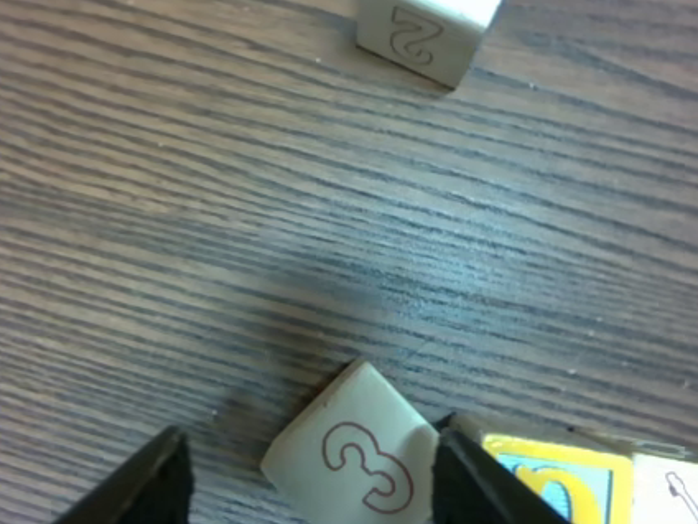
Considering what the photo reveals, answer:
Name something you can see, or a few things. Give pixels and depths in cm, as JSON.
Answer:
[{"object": "counter", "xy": [35, 215], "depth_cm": 13.7}]

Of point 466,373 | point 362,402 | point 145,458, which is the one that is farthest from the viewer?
point 466,373

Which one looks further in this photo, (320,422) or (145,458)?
(320,422)

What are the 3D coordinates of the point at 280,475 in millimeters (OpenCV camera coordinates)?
(-15, 46, 115)

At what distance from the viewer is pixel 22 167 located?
0.454 feet

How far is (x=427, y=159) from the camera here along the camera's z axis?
143mm

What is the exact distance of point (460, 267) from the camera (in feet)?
0.459

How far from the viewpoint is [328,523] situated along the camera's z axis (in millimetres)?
112

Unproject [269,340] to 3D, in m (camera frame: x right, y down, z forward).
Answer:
(-0.021, 0.020, 0.135)

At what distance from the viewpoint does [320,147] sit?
143mm

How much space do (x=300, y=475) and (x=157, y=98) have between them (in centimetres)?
10.4

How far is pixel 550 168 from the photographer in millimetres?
144

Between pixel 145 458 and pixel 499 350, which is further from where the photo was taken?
pixel 499 350

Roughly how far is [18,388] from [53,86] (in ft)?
0.269

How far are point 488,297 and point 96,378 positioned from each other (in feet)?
0.336

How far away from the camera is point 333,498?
0.112m

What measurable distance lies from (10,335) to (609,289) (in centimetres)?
15.5

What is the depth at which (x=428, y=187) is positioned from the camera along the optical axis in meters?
0.142
